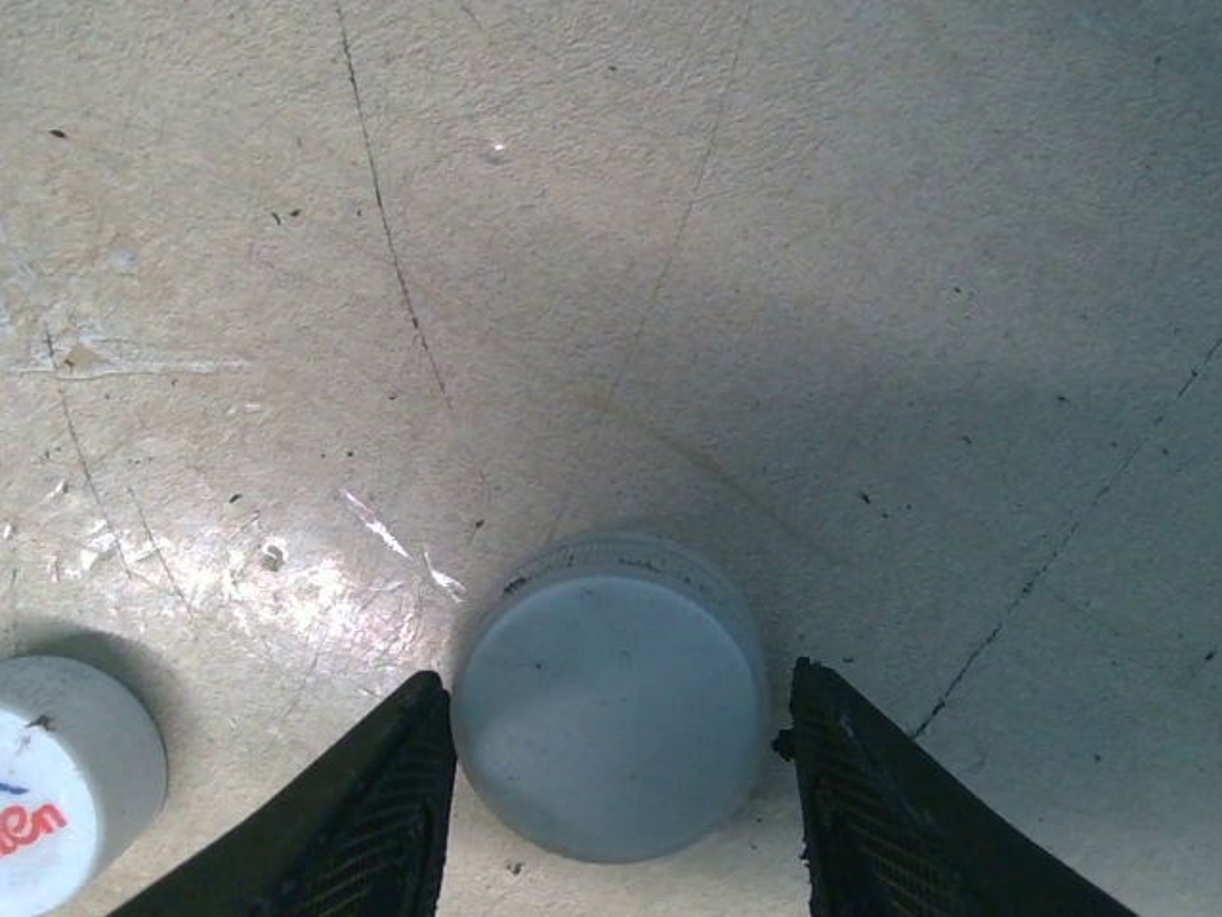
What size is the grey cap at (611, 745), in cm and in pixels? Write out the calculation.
True span ≈ 3.9 cm
Edges: (611, 532), (611, 862)
Span in the image = 862 - 532 = 330 px
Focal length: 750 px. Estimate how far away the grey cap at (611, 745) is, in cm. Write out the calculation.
Depth = focal length * true span / span in the image = 750 * 3.9 / 330 = 8.9 cm
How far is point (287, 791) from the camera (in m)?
0.065
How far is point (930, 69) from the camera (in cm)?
8.8
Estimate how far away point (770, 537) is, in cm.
9.7
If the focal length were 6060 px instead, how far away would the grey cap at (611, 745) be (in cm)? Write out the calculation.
Depth = focal length * true span / span in the image = 6060 * 3.9 / 330 = 71.6 cm
